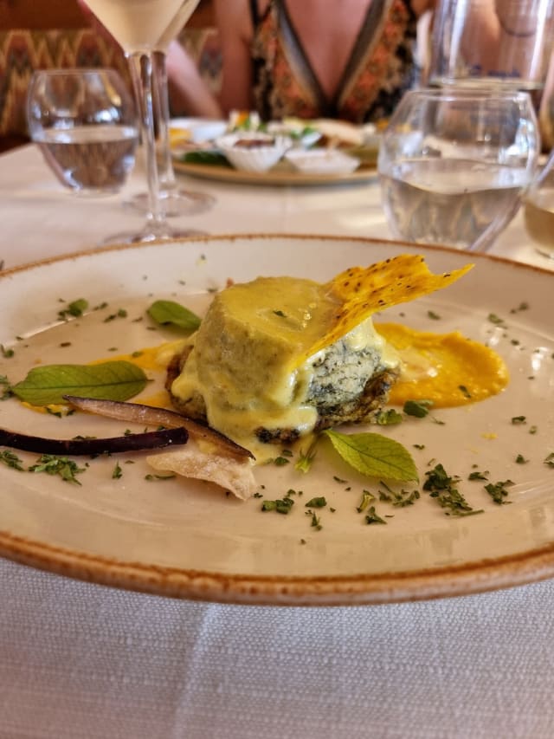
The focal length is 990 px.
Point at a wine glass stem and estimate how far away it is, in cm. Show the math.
Pixel: (148, 134)
Endpoints: (139, 51), (157, 233)
Size in the image = √((157 - 139)² + (233 - 51)²) = 183 px
True size ≈ 10.4 cm
Distance = focal length × true size / size in the image = 990 × 10.4 / 183 = 56.3 cm
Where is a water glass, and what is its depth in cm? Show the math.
Pixel: (457, 165)
Endpoints: (396, 236), (518, 92)
Size in the image = √((518 - 396)² + (236 - 92)²) = 189 px
True size ≈ 10.6 cm
Distance = focal length × true size / size in the image = 990 × 10.6 / 189 = 55.5 cm
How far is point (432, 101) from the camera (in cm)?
55.3
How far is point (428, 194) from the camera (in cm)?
54.8
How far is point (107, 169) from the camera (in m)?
0.666
